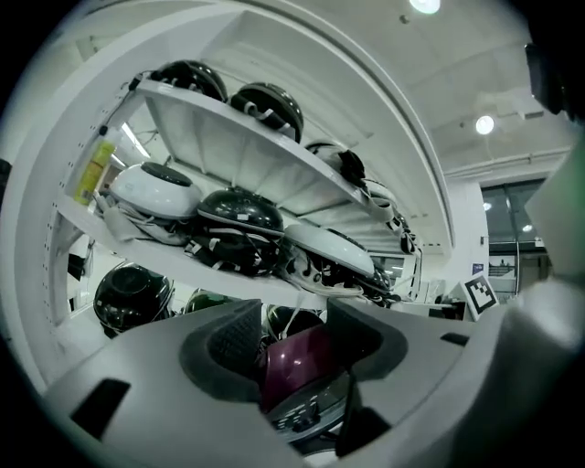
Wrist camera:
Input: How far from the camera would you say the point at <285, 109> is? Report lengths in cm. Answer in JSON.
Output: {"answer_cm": 32.8}
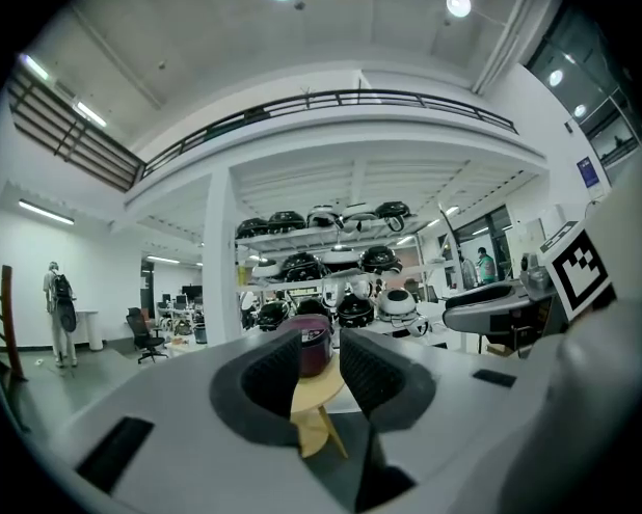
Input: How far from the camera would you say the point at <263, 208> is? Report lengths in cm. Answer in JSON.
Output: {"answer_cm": 274.2}
